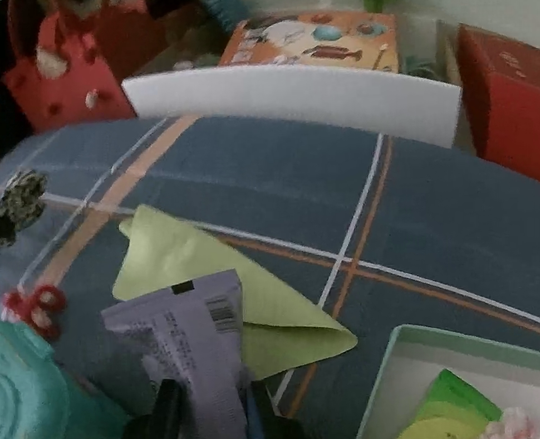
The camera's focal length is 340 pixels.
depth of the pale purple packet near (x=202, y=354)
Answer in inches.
4.4 in.
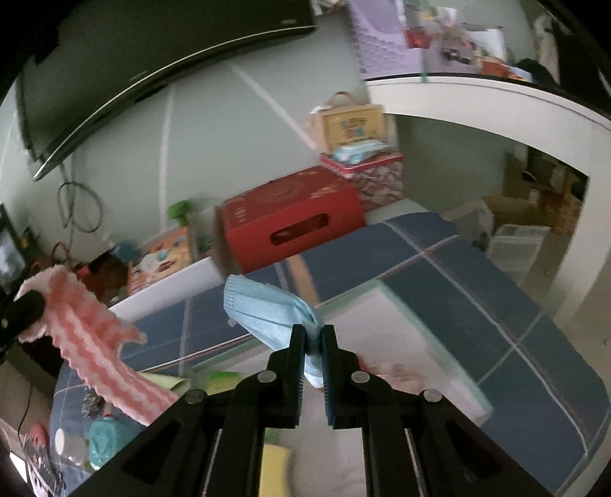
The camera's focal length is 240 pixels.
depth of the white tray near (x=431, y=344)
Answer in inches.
9.2 in.
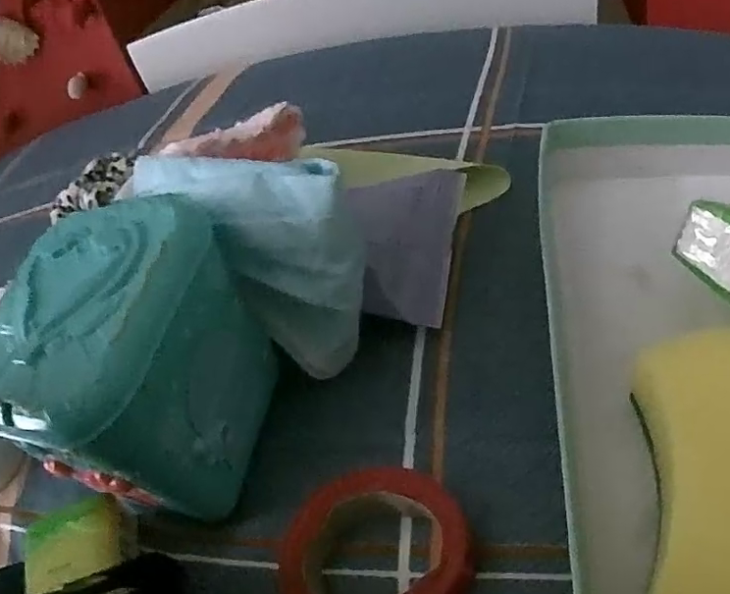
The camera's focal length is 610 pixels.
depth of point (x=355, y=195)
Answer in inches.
9.1 in.
